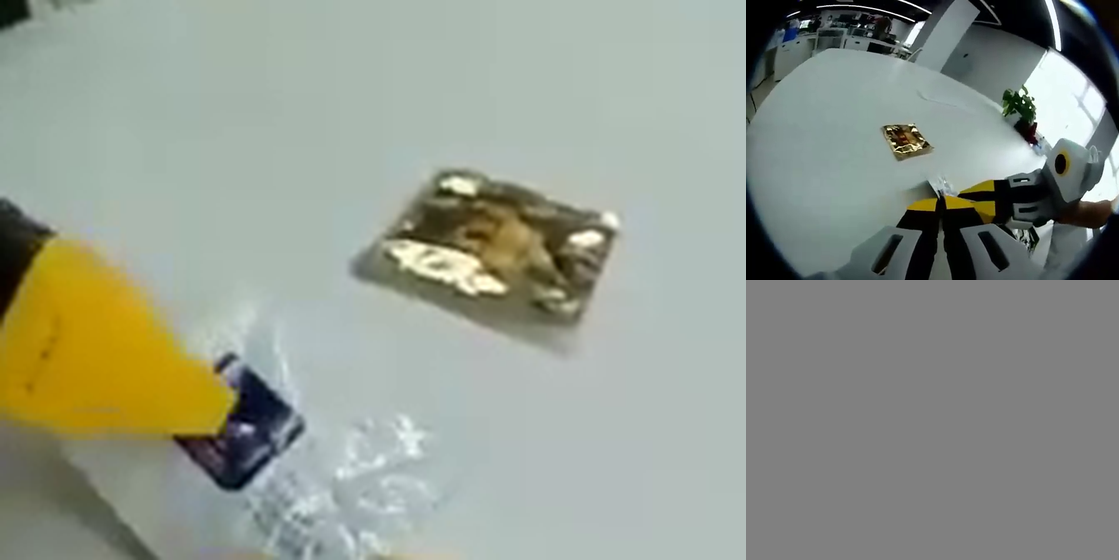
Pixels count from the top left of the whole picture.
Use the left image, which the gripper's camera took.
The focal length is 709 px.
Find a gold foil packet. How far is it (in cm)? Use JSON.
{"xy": [487, 248], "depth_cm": 20.2}
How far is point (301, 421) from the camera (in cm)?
14.2
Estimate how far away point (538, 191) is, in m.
0.23
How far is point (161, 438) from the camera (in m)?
0.13
